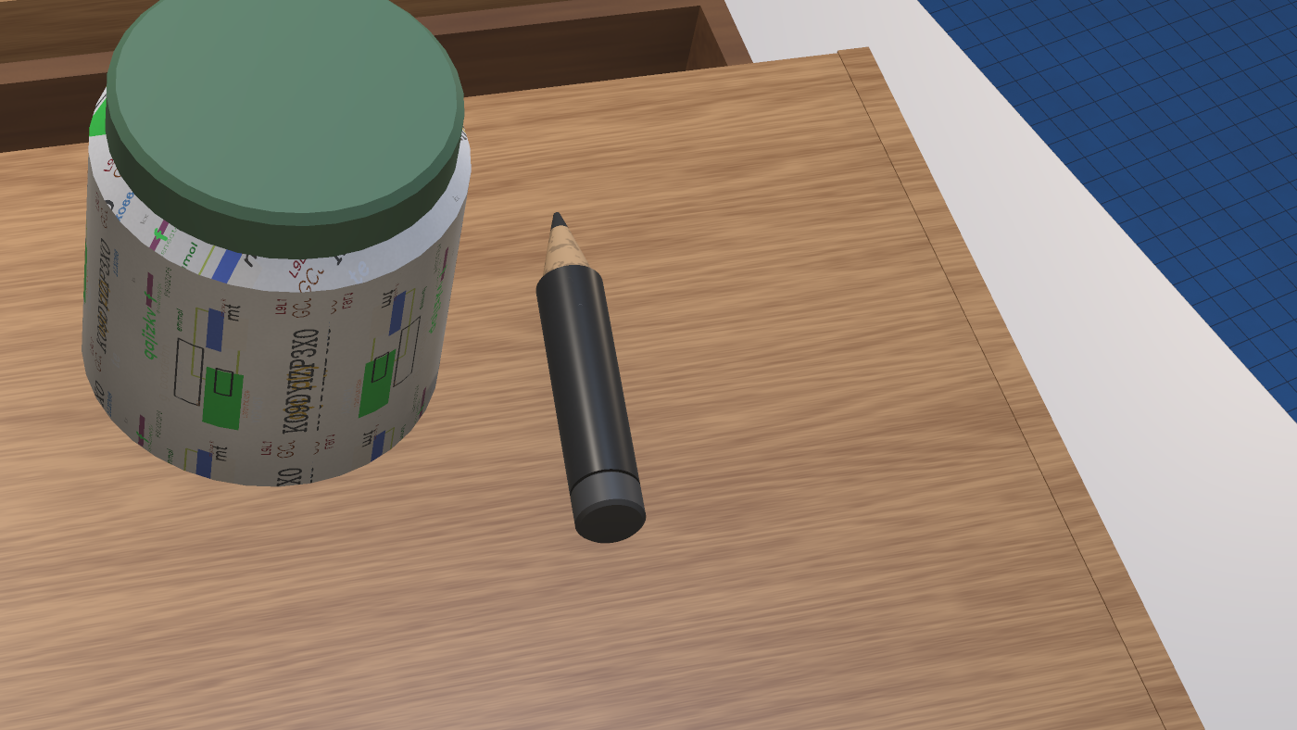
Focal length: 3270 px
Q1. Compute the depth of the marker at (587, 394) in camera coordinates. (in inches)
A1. 31.5 in

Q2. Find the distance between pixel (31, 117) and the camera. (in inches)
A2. 36.3 in

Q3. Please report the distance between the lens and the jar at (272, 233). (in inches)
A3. 28.2 in

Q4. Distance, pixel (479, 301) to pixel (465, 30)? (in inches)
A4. 5.6 in

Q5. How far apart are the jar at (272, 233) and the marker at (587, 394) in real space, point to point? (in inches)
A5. 4.4 in

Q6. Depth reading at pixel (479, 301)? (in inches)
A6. 32.9 in

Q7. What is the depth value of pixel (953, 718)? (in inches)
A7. 30.5 in

